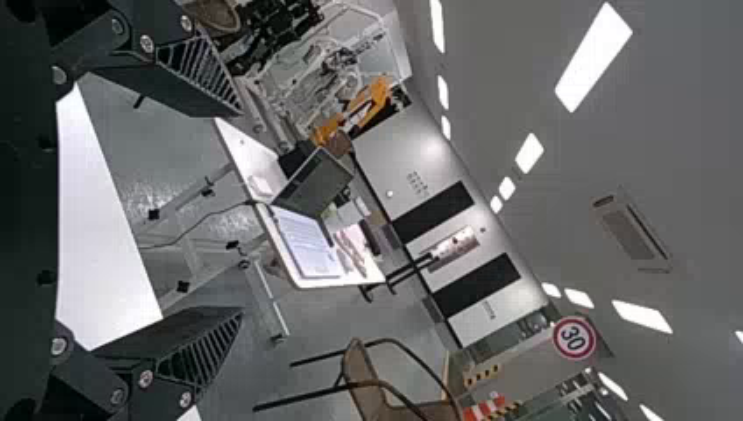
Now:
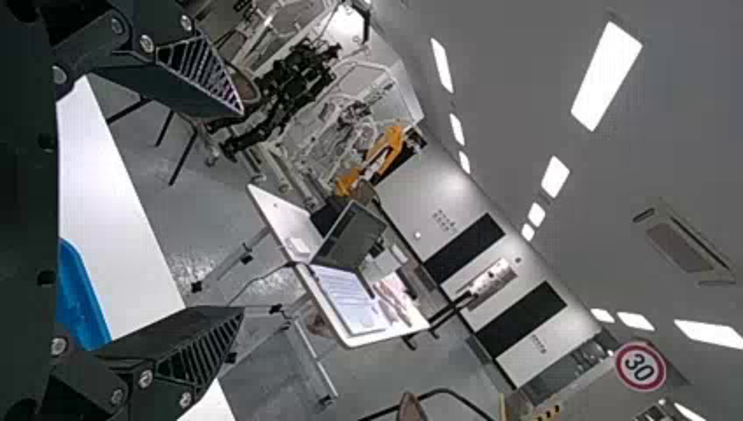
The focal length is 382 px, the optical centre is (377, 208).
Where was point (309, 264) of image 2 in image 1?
[269, 204]
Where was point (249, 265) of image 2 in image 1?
[209, 199]
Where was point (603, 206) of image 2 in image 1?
[569, 187]
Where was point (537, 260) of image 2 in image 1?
[500, 232]
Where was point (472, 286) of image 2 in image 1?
[435, 250]
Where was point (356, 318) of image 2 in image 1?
[311, 262]
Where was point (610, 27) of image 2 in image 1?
[606, 8]
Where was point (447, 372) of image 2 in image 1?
[400, 327]
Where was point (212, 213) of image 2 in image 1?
[179, 143]
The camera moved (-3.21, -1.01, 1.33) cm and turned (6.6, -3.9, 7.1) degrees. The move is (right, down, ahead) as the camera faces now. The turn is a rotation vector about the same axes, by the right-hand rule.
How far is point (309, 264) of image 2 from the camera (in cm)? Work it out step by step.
In image 1: (269, 204)
Lens distortion: small
With the camera's turn undone = (269, 204) rotated by (-6.6, 3.9, -7.1) degrees = (299, 259)
Shift in x = 299 - 309 = -10 px
Pixels from centre = 299 - 377 = -78 px
Depth = (focal length * move right - pixels from centre * move ahead) / shift = (382 * (-3.21) - (-78) * 1.33) / (-10) = (-1226.22 - (-103.74)) / (-10) = -1122.48 / (-10) = 112.2 cm
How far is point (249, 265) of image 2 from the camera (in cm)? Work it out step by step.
In image 1: (209, 199)
Lens distortion: small
With the camera's turn undone = (209, 199) rotated by (-6.6, 3.9, -7.1) degrees = (241, 262)
Shift in x = 241 - 249 = -8 px, too small to triangulate
Depth by eye: about 246.2 cm
